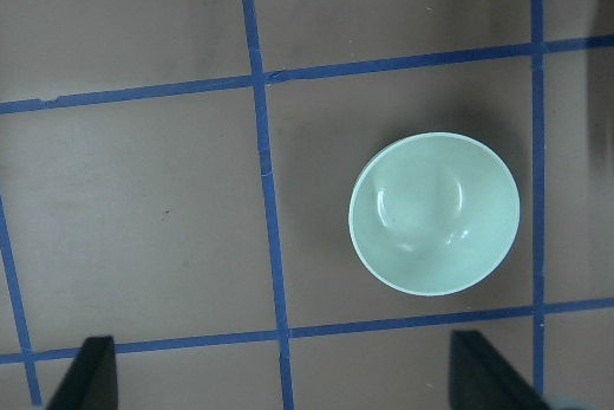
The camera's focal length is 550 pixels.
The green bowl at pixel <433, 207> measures 0.131 metres across.
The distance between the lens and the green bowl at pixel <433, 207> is 0.482 metres.
